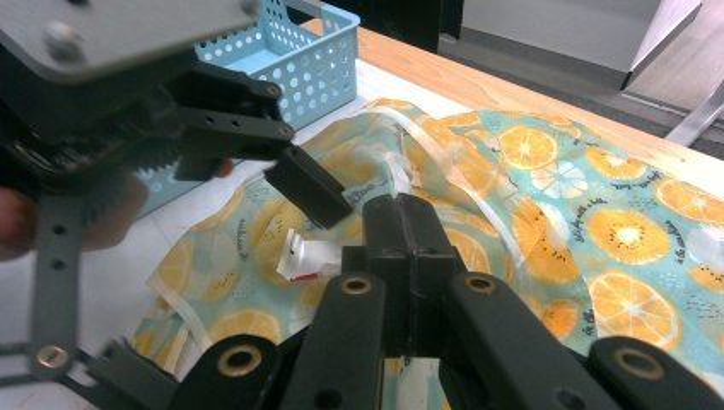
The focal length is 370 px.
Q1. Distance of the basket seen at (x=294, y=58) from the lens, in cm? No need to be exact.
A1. About 33cm from the camera.

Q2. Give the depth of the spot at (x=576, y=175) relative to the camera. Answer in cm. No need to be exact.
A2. 29cm, roughly.

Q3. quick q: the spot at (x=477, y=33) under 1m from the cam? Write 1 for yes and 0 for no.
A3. 0

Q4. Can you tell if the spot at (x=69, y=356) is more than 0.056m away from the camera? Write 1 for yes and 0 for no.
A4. 1

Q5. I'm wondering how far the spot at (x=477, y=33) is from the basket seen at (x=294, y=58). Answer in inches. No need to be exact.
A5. 67in

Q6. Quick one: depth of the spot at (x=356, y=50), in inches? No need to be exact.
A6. The camera is 15in from the spot at (x=356, y=50).

